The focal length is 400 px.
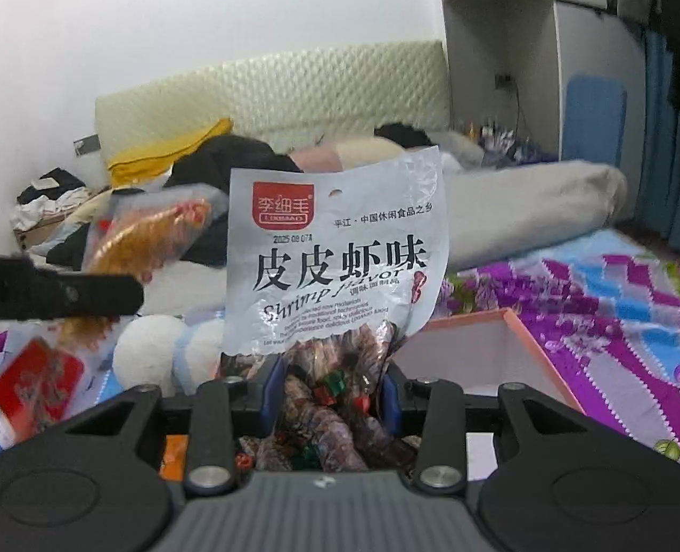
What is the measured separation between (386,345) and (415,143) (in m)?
1.351

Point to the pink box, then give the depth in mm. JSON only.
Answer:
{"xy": [533, 344], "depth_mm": 372}

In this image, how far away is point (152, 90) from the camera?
5.365ft

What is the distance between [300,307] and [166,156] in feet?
5.660

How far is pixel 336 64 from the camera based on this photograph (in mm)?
1731

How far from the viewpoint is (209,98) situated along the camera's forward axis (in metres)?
1.700

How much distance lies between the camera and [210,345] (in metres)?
0.466

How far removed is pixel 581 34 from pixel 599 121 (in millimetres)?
494

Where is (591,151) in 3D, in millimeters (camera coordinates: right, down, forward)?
(1125, -543, 1437)

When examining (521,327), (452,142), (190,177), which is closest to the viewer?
(521,327)

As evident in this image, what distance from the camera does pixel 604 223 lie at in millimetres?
848

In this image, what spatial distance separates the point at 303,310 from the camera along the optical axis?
165 mm

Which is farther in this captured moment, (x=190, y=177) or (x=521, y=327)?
(x=190, y=177)

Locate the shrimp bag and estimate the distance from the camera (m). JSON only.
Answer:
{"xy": [334, 259], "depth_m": 0.174}

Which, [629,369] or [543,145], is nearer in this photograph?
[629,369]

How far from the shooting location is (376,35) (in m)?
1.759

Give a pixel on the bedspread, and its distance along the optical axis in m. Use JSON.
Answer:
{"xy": [640, 312], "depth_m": 0.493}

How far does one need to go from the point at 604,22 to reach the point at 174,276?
86.57 inches

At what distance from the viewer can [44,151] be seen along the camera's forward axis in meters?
1.713

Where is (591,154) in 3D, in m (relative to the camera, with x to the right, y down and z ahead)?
(1.129, -0.536, 1.445)
